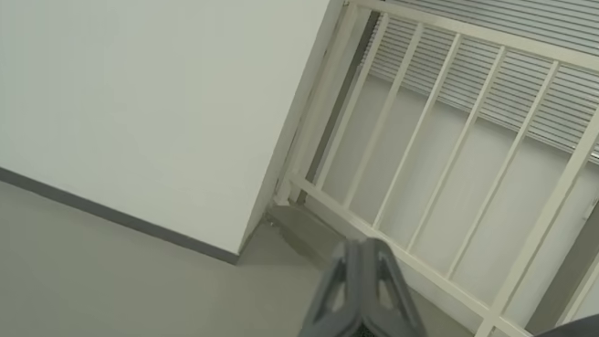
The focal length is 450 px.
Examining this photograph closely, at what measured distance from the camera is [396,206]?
167.9 cm

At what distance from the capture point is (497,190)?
1417 mm

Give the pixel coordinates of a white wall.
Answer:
(50, 26)

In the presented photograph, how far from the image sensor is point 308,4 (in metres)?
1.230

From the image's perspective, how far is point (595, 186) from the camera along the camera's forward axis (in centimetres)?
119.4

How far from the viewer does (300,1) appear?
4.030 ft

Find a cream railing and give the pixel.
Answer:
(506,134)
